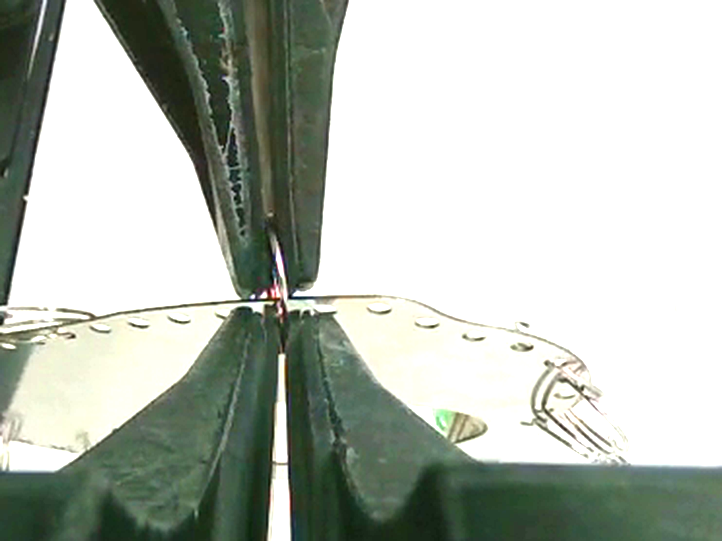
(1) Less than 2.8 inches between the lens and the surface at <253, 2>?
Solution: No.
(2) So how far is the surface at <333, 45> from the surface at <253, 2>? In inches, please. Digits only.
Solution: 0.5
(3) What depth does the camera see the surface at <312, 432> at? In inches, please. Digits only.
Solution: 3.8
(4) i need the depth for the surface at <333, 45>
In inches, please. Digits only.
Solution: 5.0
